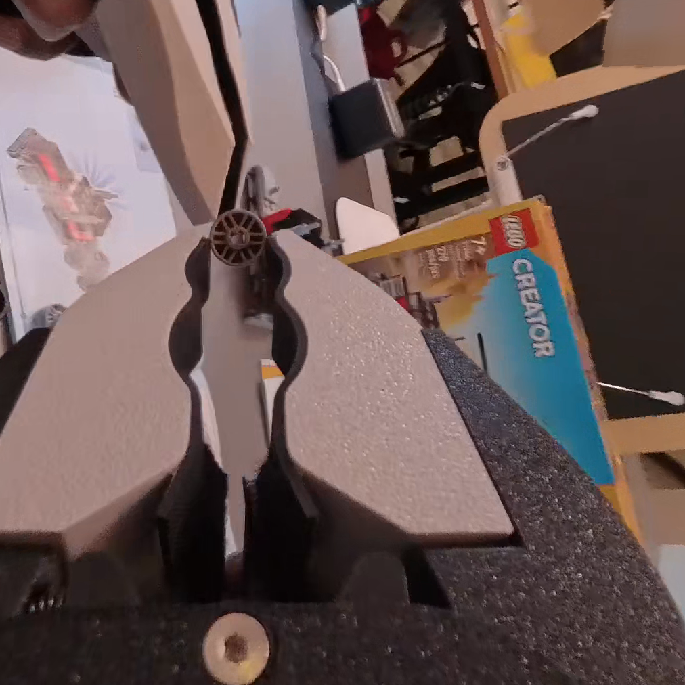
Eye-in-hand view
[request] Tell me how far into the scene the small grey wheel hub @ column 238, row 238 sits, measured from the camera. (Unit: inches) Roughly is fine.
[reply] Roughly 5 in from the viewpoint.
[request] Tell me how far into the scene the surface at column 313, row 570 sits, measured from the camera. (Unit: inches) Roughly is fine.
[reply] Roughly 11 in from the viewpoint.
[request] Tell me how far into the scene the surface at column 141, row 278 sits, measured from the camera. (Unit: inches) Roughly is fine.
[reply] Roughly 4 in from the viewpoint.
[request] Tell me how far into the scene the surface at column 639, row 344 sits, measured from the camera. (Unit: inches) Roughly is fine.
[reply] Roughly 20 in from the viewpoint.
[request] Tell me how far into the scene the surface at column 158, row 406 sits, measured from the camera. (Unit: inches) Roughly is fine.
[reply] Roughly 3 in from the viewpoint.
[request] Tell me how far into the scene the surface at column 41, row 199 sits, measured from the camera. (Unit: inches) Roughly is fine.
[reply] Roughly 10 in from the viewpoint.
